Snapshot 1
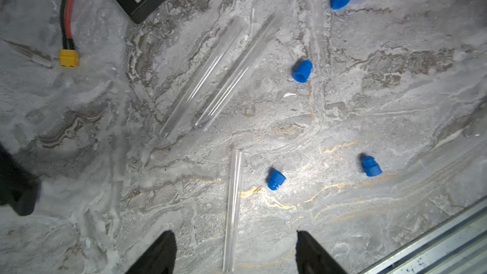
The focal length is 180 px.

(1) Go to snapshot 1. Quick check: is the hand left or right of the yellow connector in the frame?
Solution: right
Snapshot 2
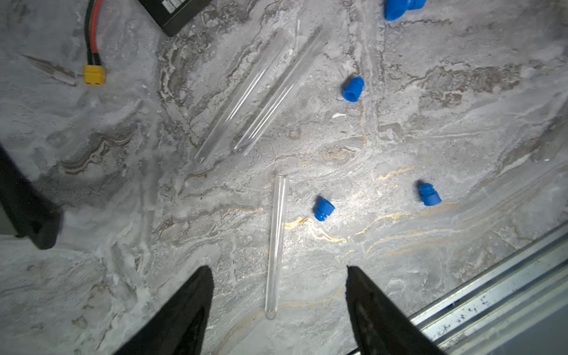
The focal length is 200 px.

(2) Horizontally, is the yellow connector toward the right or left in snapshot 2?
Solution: left
